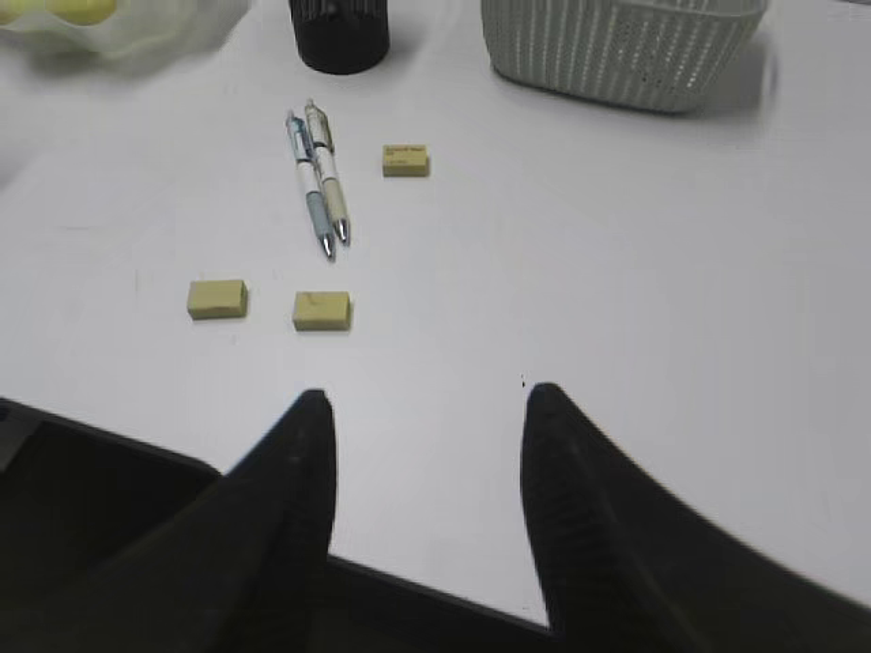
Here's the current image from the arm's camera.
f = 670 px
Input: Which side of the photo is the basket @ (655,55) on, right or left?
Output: right
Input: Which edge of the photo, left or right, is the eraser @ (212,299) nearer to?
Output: left
